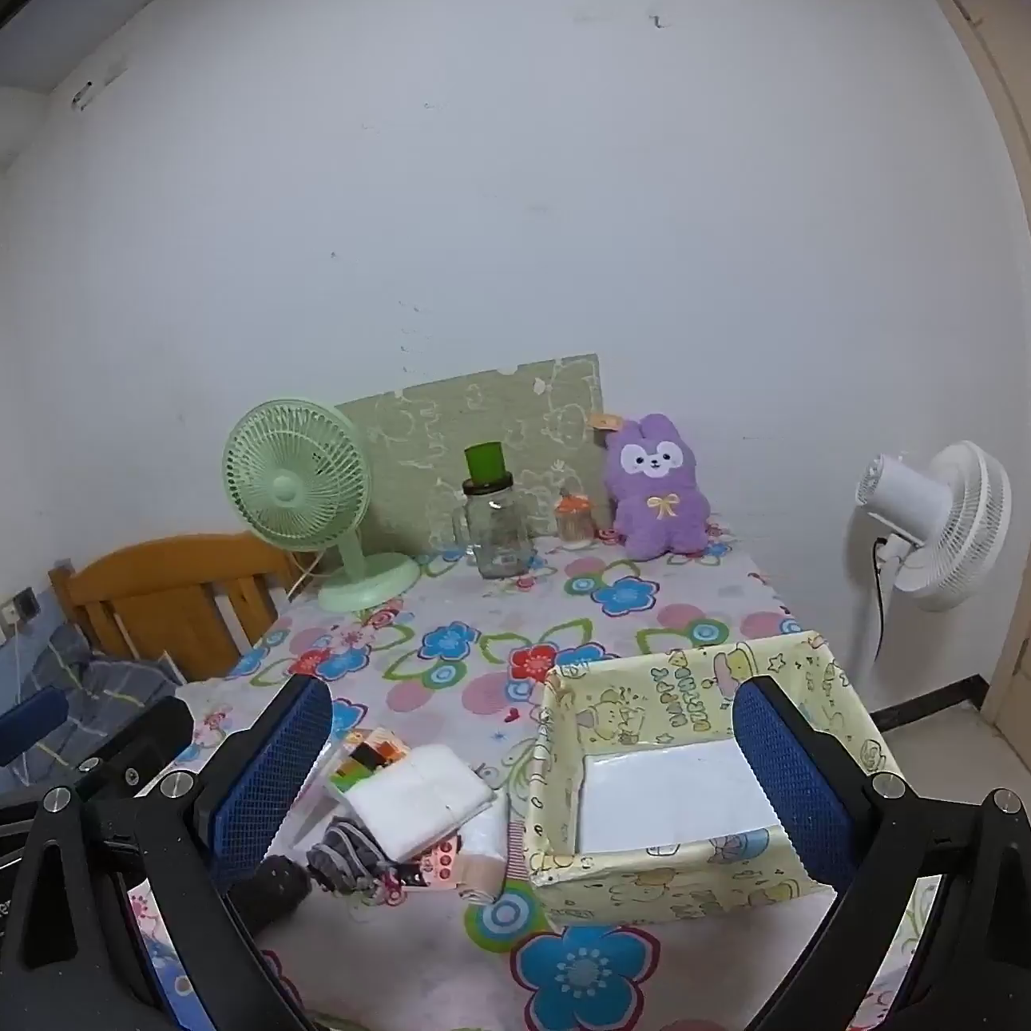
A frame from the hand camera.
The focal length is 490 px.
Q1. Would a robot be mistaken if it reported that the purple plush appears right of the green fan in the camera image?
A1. no

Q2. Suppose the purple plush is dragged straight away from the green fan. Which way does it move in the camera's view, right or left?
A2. right

